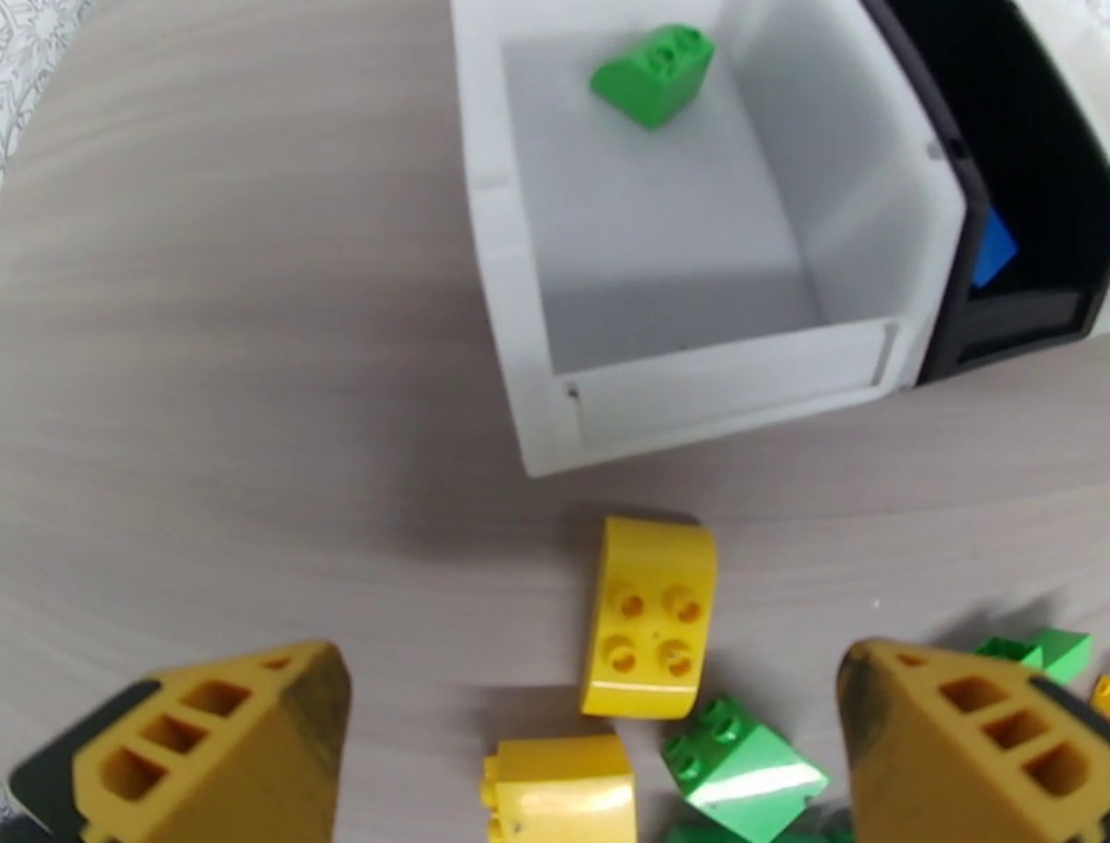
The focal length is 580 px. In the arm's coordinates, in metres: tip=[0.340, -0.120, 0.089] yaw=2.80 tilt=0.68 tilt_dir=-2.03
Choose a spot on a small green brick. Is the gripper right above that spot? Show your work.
Small green brick: pixel (1008, 645)
Spot straight below the gripper: (561, 613)
Error right in the picture ≈ 0.177 m
Error up in the picture ≈ -0.033 m
Picture right, in the arm's axes = (cos(yaw), sin(yaw)) = (cos(2.80), sin(2.80)) = (-0.942, 0.335)
Picture up, in the arm's axes = (-sin(yaw), cos(yaw)) = (-0.335, -0.942)
Move = error right × picture right + error up × picture up = 0.177 × (-0.942, 0.335) + (-0.033) × (-0.335, -0.942) = (-0.156, 0.090) m
Goal = tip + move = (0.340, -0.120) + (-0.156, 0.090) = (0.184, -0.030) m
Distance to move = √((-0.156)² + 0.090²) = 0.180 m
Lined up (within 0.02 m)? 0.180 ≥ 0.02, so no
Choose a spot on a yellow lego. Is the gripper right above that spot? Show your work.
Yellow lego: pixel (645, 660)
Spot straight below the gripper: (561, 613)
Error right in the picture ≈ 0.022 m
Error up in the picture ≈ -0.011 m
Picture right, in the arm's axes = (cos(yaw), sin(yaw)) = (cos(2.80), sin(2.80)) = (-0.942, 0.335)
Picture up, in the arm's axes = (-sin(yaw), cos(yaw)) = (-0.335, -0.942)
Move = error right × picture right + error up × picture up = 0.022 × (-0.942, 0.335) + (-0.011) × (-0.335, -0.942) = (-0.017, 0.018) m
Goal = tip + move = (0.340, -0.120) + (-0.017, 0.018) = (0.323, -0.102) m
Distance to move = √((-0.017)² + 0.018²) = 0.025 m
Lined up (within 0.02 m)? 0.025 ≥ 0.02, so no
